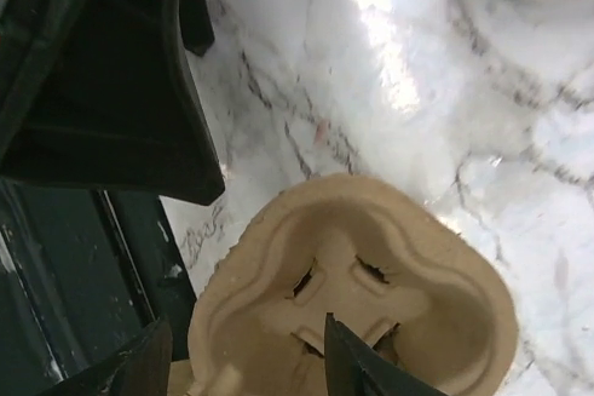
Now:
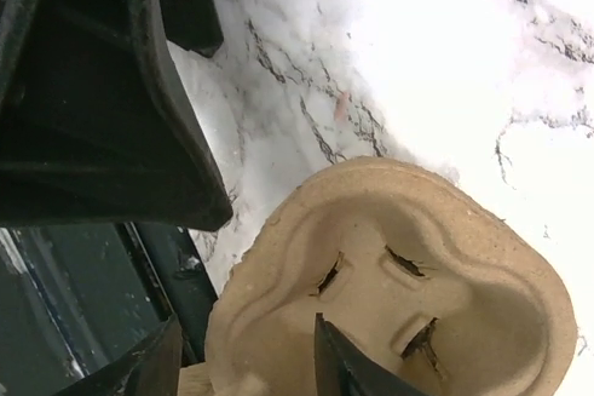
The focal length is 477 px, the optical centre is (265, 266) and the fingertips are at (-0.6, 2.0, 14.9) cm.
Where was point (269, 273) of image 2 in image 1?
[251, 267]
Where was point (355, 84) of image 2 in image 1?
[334, 113]
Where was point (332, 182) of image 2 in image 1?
[310, 187]
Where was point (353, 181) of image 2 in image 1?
[329, 187]
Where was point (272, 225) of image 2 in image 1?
[256, 224]
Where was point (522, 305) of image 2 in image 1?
[471, 306]
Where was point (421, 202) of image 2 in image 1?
[387, 209]
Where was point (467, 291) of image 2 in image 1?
[427, 298]
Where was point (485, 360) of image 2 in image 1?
[441, 358]
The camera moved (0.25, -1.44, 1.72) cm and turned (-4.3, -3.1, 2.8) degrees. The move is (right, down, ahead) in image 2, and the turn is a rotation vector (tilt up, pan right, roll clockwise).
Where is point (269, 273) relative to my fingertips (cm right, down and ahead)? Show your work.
In image 1: (251, 267)
Lens distortion: small
Without the rotation = (251, 267) rotated by (4.3, 3.1, -2.8) degrees = (276, 231)
Disparity in y = 231 - 273 = -42 px
Pixels from centre = 231 - 266 = -35 px
Depth = (focal length · move down - pixels from centre · move ahead) / disparity = (477 · (-1.44) - (-35) · 1.72) / (-42) = (-686.88 - (-60.2)) / (-42) = -626.68 / (-42) = 14.9 cm
Right of the camera = (x - centre x) · depth / focal length = (269 - 265) · 14.9 / 477 = 0.1 cm
Down from the camera = (y - centre y) · depth / focal length = (273 - 266) · 14.9 / 477 = 0.2 cm
Offset = (right, down, depth) - fingertips = (0.1, 0.2, 14.9) - (-0.6, 2.0, 14.9) = (0.7, -1.8, 0.0) cm
If I closed now, would that point be between the fingertips? maybe
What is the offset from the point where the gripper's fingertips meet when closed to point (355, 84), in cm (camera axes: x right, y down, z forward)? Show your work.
In image 1: (334, 113)
Lens distortion: small
Without the rotation = (334, 113) rotated by (4.3, 3.1, -2.8) degrees = (354, 67)
Disparity in y = 67 - 84 = -17 px
Pixels from centre = 67 - 266 = -199 px
Depth = (focal length · move down - pixels from centre · move ahead) / disparity = (477 · (-1.44) - (-199) · 1.72) / (-17) = (-686.88 - (-342.28)) / (-17) = -344.6 / (-17) = 20.3 cm
Right of the camera = (x - centre x) · depth / focal length = (355 - 265) · 20.3 / 477 = 3.8 cm
Down from the camera = (y - centre y) · depth / focal length = (84 - 266) · 20.3 / 477 = -7.7 cm
Offset = (right, down, depth) - fingertips = (3.8, -7.7, 20.3) - (-0.6, 2.0, 14.9) = (4.4, -9.7, 5.4) cm
If I closed now, would that point be between the fingertips? no
